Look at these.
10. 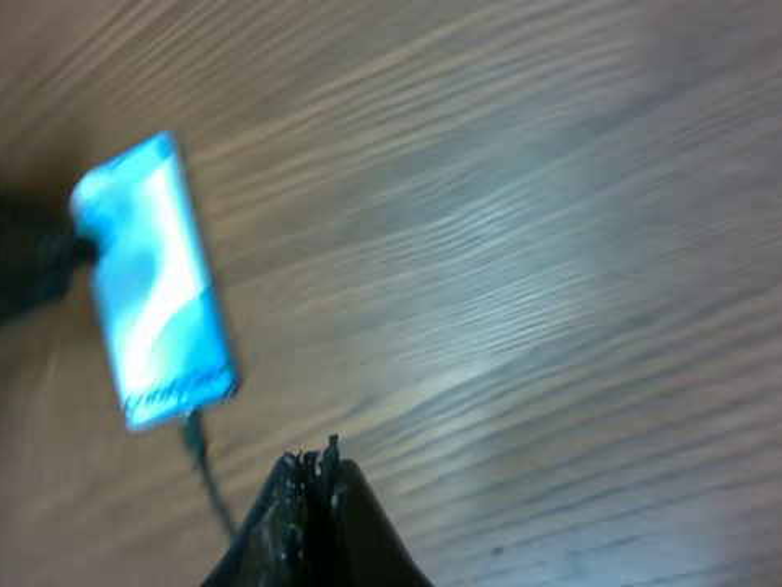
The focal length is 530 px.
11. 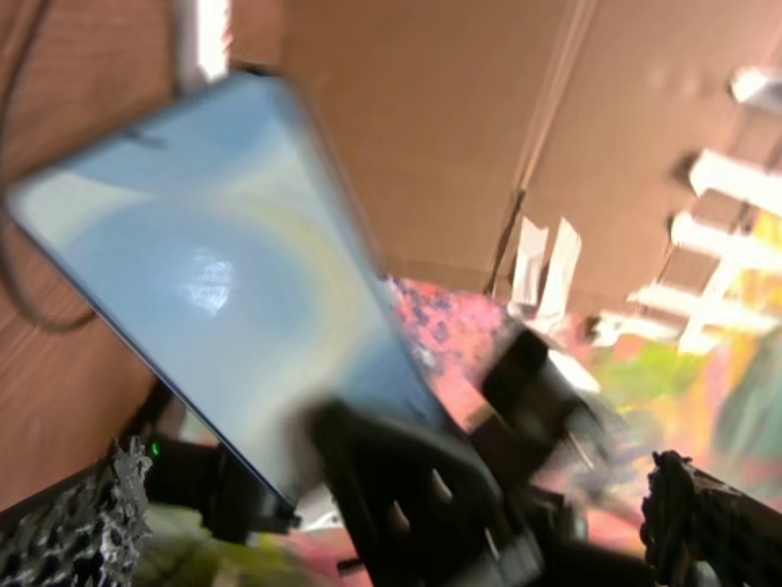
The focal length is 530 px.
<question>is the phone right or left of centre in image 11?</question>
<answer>left</answer>
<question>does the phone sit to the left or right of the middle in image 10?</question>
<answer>left</answer>
